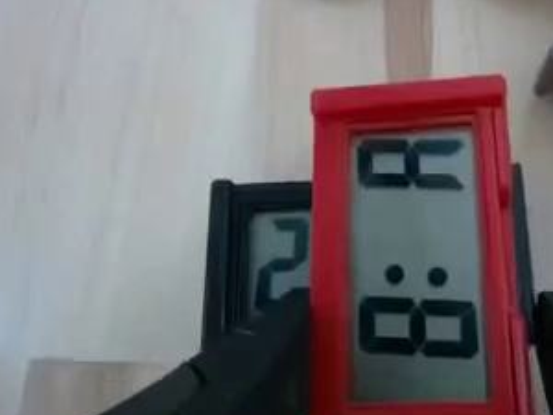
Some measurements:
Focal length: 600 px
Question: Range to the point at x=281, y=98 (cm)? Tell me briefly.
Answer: Depth: 14.4cm.

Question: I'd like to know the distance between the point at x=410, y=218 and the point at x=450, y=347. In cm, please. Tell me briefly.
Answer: About 2.2cm.

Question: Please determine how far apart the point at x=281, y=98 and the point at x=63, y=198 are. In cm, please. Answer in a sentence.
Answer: The distance is about 5.7cm.

